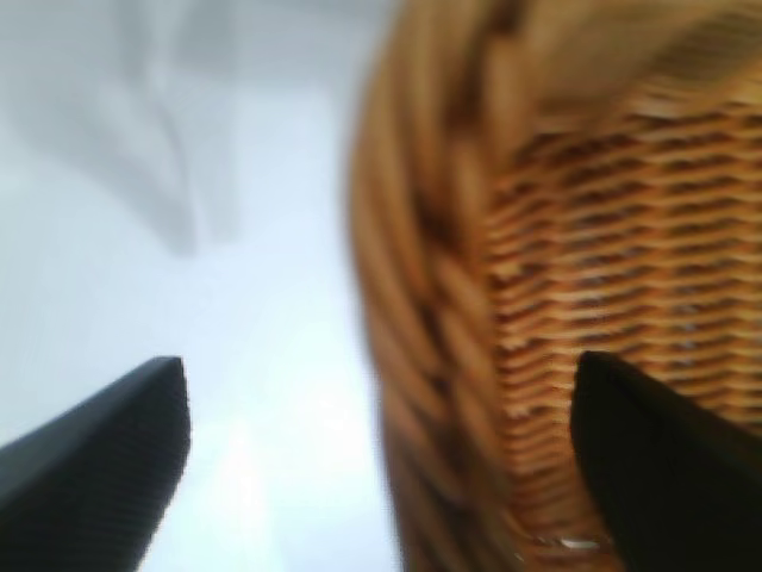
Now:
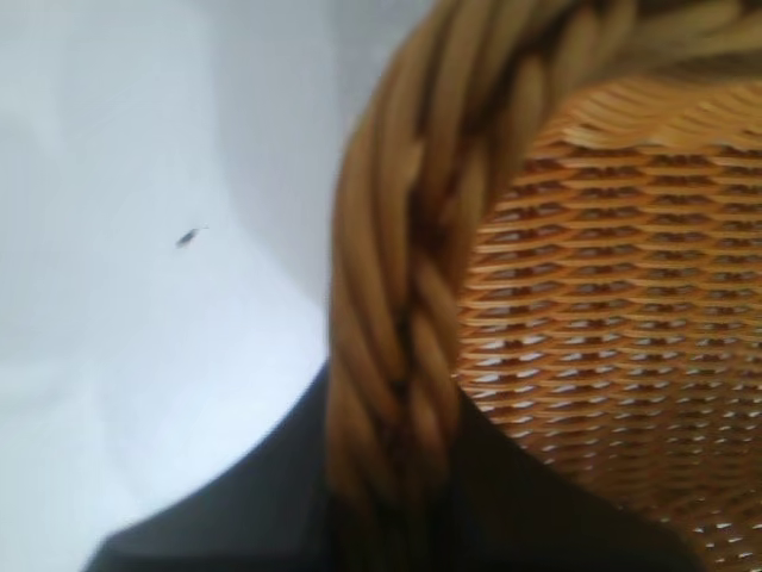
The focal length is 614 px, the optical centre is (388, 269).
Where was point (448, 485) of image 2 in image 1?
on the gripper
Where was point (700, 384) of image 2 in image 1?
out of view
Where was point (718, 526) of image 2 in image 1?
out of view
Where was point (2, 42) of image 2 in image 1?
out of view
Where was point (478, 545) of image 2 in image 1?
on the gripper
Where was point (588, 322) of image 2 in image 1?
out of view
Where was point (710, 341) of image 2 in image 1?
out of view
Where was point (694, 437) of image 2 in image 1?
out of view
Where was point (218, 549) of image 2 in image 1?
on the gripper
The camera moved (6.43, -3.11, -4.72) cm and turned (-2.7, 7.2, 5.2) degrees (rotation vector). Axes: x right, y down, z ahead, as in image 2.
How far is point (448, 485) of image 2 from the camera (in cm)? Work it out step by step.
Same point in image 1: it moves with the camera, so can't triangulate
Estimated depth ≈ 7.3 cm
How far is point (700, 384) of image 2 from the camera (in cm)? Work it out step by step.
Same point in image 1: out of view, so can't triangulate
Estimated depth ≈ 16.9 cm
